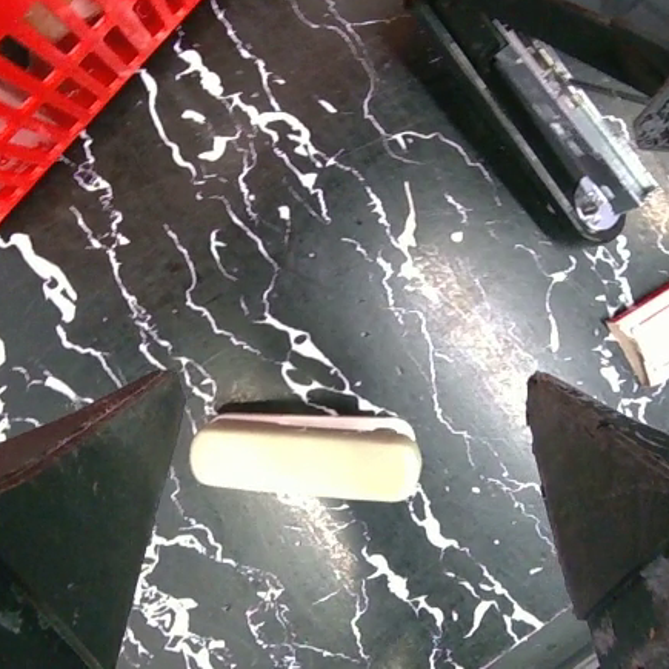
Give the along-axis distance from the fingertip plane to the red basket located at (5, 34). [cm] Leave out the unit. 11.3
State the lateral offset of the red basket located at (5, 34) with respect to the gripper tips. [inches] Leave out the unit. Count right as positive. -4.6
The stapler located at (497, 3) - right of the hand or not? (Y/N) Y.
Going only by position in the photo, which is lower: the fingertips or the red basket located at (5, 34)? The fingertips.
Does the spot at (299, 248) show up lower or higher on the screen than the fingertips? Higher.
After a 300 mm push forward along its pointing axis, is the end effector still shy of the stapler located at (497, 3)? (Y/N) N.
